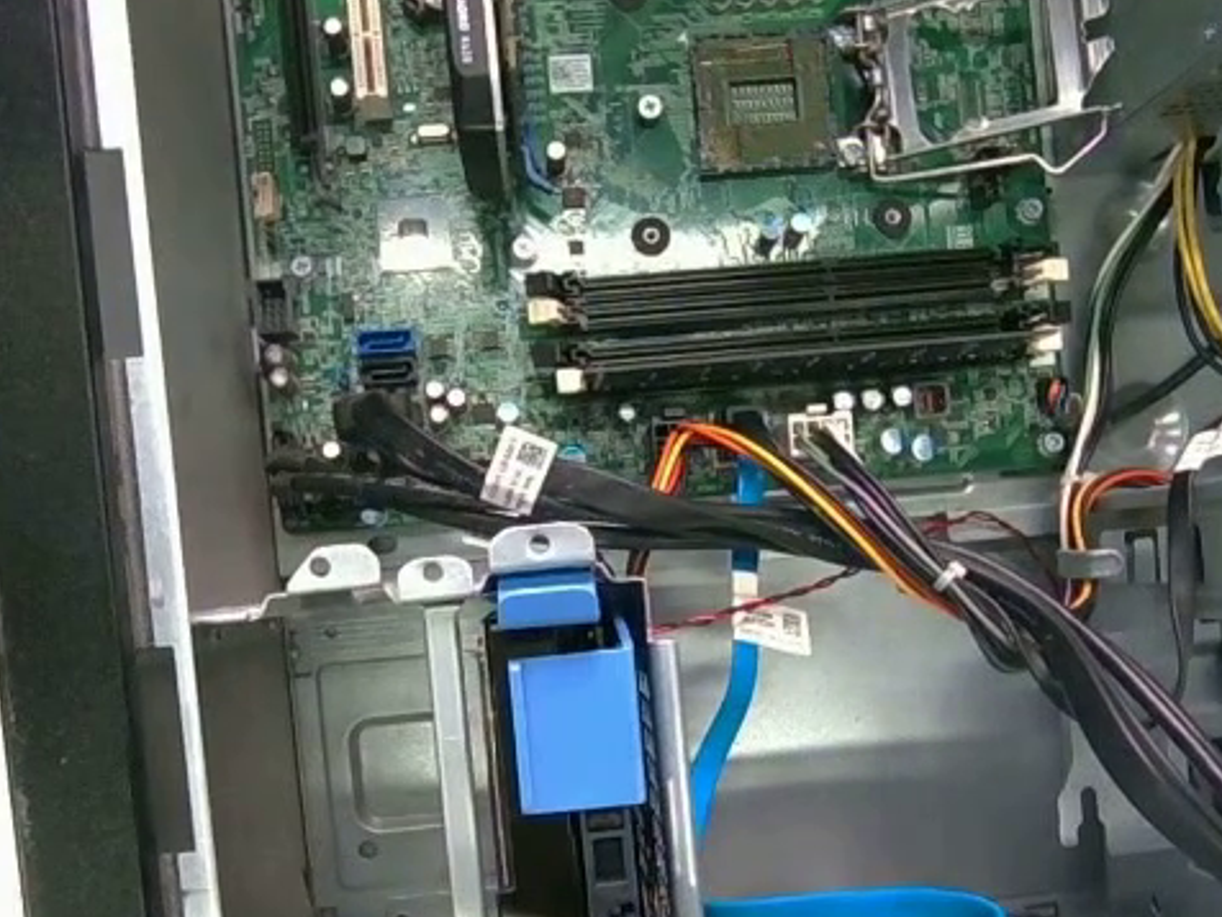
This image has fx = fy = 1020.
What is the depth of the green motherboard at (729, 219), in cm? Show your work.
True size ≈ 24.6 cm
Edge pixels: (250, 219), (1048, 219)
Size in the image = 1048 − 250 = 798 px
Depth = focal length × true size ÷ size in the image = 1020 × 24.6 ÷ 798 = 31.4 cm
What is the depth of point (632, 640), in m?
0.185
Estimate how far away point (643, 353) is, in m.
0.300
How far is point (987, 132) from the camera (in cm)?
30.2
